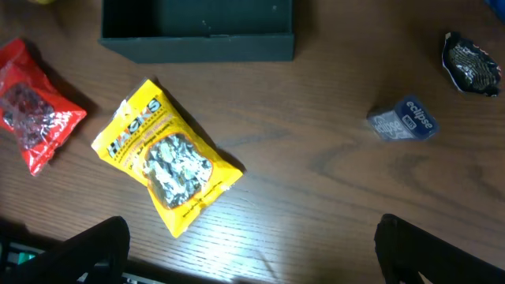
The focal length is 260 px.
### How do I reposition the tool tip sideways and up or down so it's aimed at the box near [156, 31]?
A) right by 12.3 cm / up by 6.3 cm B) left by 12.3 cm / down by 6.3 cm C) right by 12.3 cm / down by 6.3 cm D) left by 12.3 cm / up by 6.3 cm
D)

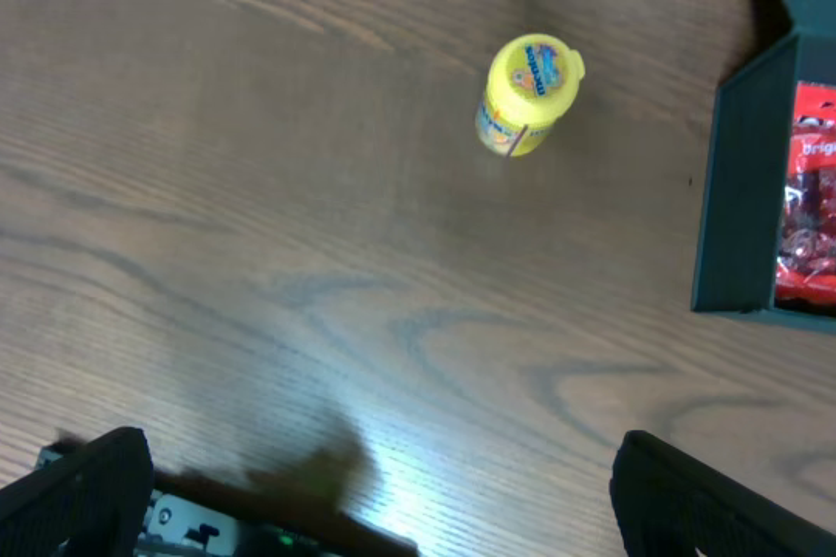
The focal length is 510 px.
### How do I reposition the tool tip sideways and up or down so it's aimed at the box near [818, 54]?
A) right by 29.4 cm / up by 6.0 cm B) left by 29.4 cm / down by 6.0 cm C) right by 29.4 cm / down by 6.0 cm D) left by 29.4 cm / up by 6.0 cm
A)

